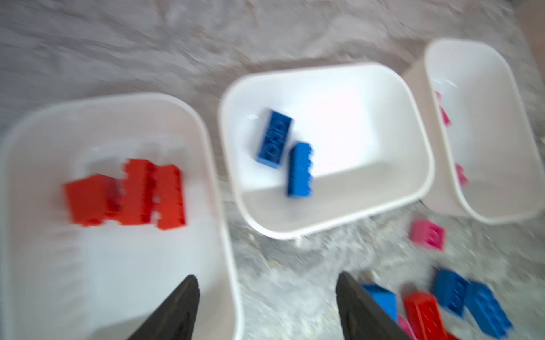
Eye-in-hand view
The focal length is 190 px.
### If we cropped this photo down to only its right half, would the pink lego at x=428, y=234 still be in it?
Yes

### Would cropping away the right half of this picture keep the pink lego at x=428, y=234 in view?
No

